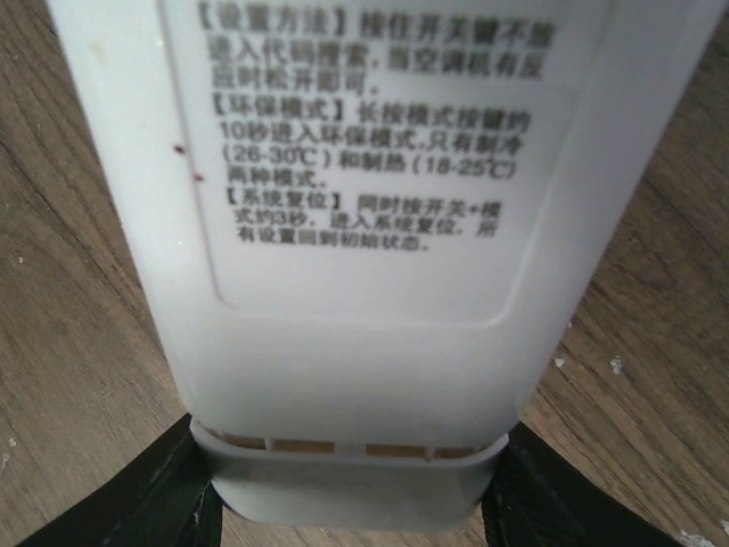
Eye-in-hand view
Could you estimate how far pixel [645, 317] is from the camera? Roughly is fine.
0.19 metres.
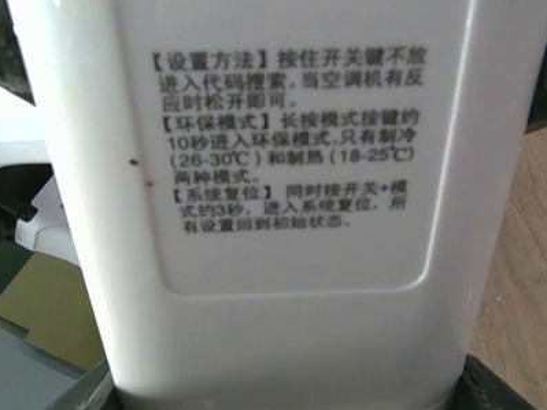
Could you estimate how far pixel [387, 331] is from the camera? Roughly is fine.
0.07 metres.
